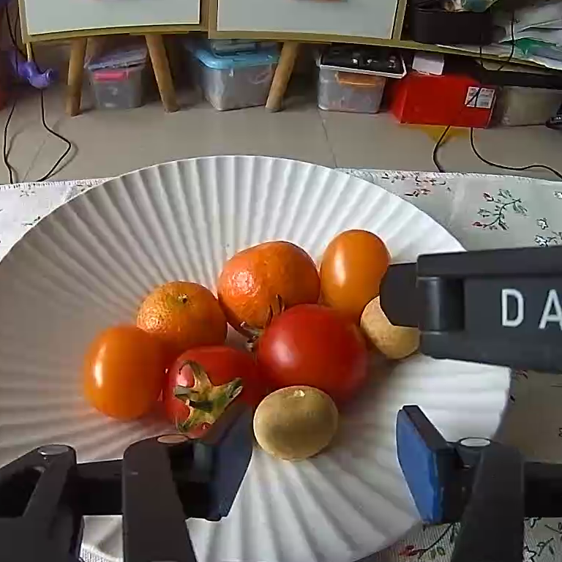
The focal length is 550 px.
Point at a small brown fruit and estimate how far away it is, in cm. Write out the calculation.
Location: (296, 421)
Endpoints: (287, 387), (306, 459)
Span in the image = √((306 − 287)² + (459 − 387)²) = 74 px
Real span ≈ 2.4 cm
Distance = focal length × real span ÷ span in the image = 550 × 2.4 ÷ 74 = 17.8 cm
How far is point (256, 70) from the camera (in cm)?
102.5
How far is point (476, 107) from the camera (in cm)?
109.9
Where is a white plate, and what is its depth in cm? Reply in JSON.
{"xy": [47, 318], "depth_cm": 19.2}
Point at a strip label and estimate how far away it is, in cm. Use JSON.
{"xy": [556, 310], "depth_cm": 7.3}
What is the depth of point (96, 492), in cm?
8.9
